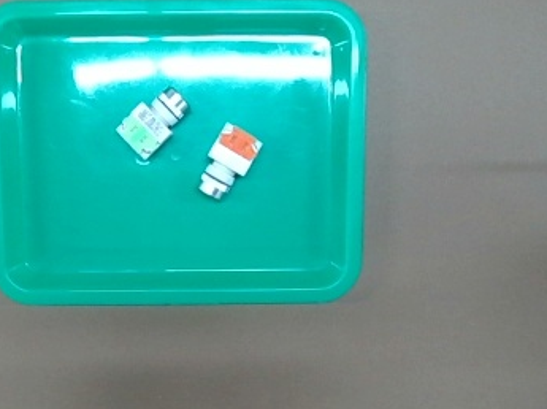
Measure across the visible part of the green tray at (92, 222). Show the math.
Physical size: about 26.3 cm
Edges: (173, 0), (173, 303)
Size in the image = 303 - 0 = 303 px
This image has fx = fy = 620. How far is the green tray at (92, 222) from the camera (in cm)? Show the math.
Depth = focal length * physical size / size in the image = 620 * 26.3 / 303 = 53.8 cm
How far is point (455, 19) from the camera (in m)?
0.549
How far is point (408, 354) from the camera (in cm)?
59.1
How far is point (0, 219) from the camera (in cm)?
53.9
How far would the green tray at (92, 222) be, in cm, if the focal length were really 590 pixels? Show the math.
Depth = focal length * physical size / size in the image = 590 * 26.3 / 303 = 51.2 cm
